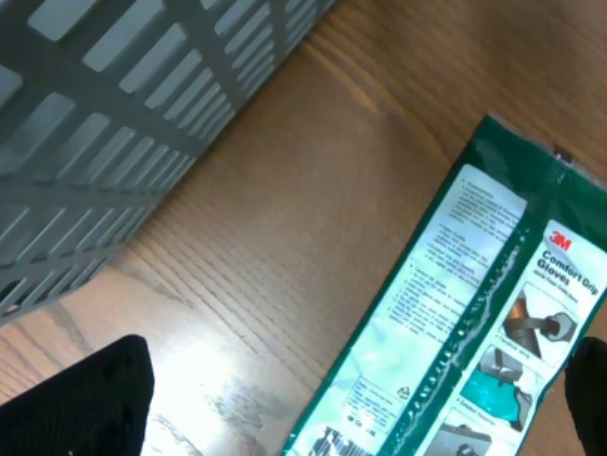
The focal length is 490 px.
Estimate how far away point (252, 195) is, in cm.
33.5
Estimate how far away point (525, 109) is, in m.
0.352
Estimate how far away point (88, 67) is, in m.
0.123
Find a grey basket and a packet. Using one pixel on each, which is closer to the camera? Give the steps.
Grey basket: pixel (49, 119), depth ≈ 12.6 cm
Packet: pixel (522, 242), depth ≈ 33.1 cm
Compare the depths: 12.6 < 33.1
Closer to the camera: grey basket
